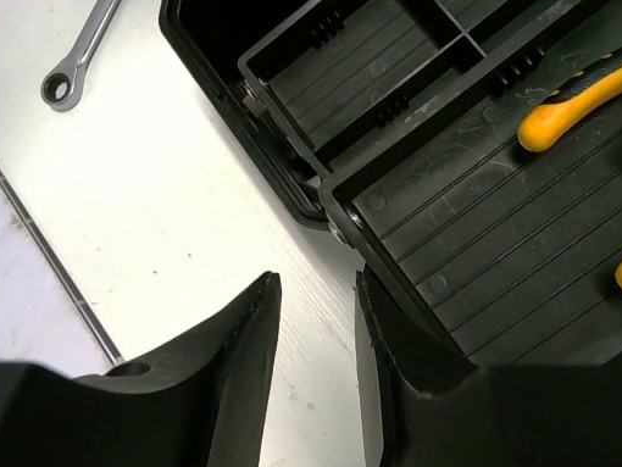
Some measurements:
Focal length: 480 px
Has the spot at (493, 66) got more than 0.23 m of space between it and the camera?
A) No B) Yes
A)
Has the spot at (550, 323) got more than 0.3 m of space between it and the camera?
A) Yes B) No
B)
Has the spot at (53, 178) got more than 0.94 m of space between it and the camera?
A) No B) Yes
A)
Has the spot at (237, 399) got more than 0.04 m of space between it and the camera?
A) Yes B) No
A)
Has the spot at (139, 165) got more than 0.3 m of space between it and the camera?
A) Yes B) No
A)
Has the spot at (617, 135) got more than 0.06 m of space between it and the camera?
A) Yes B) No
A)
